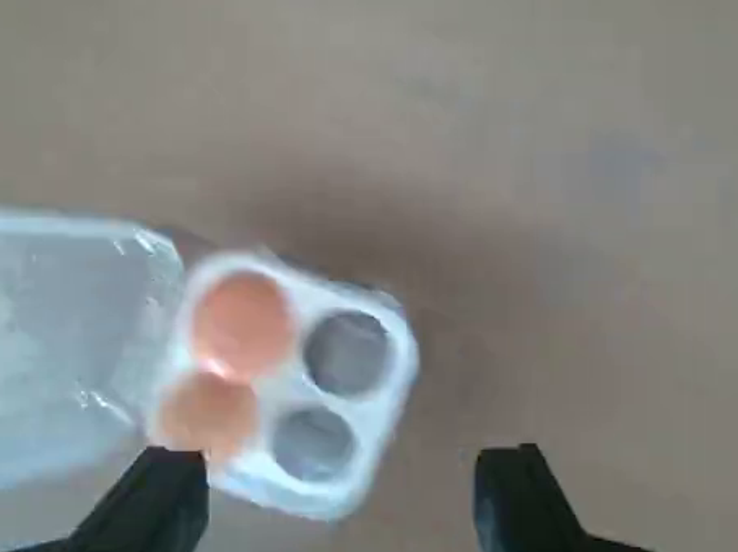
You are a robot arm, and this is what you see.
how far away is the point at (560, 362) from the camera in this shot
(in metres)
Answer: approximately 0.295 metres
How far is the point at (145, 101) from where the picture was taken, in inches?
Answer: approximately 11.1 inches
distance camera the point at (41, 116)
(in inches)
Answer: approximately 11.3 inches
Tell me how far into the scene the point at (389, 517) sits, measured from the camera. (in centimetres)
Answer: approximately 31.7 centimetres
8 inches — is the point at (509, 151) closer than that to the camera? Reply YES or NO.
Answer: NO
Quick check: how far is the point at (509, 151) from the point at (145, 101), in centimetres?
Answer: approximately 16.4 centimetres
